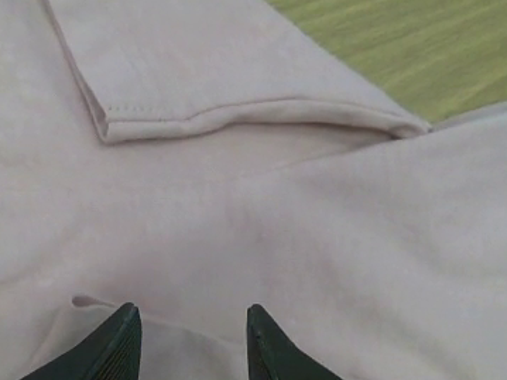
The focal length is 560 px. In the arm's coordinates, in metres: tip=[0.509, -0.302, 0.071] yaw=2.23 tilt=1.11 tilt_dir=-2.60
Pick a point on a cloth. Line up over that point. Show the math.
Cloth: pixel (67, 126)
Where the gripper would land: (166, 329)
Offset right in the image ≈ -0.038 m
Offset up in the image ≈ 0.072 m
Image right, in the arm's axes = (cos(yaw), sin(yaw)) = (cos(2.23), sin(2.23)) = (-0.612, 0.790)
Image up, in the arm's axes = (-sin(yaw), cos(yaw)) = (-0.790, -0.612)
Move = offset right × image right + offset up × image up = -0.038 × (-0.612, 0.790) + 0.072 × (-0.790, -0.612) = (-0.034, -0.074) m
Target = tip + move = (0.509, -0.302) + (-0.034, -0.074) = (0.475, -0.376) m
Length of the move = √((-0.034)² + (-0.074)²) = 0.081 m
Lined up to begin with (within 0.02 m)? 0.081 ≥ 0.02, so no
